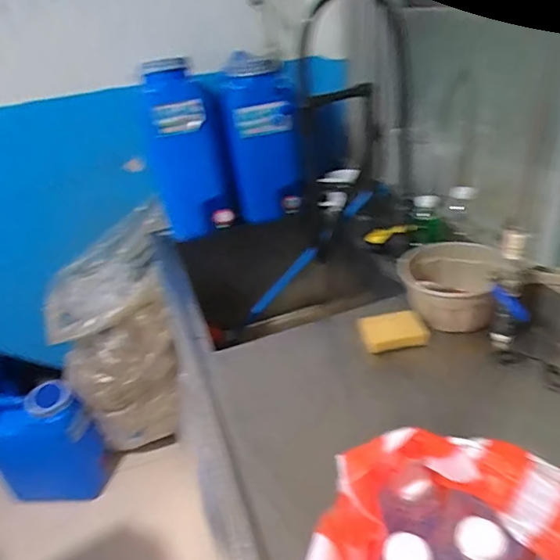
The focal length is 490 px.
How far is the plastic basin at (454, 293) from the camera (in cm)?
90.1
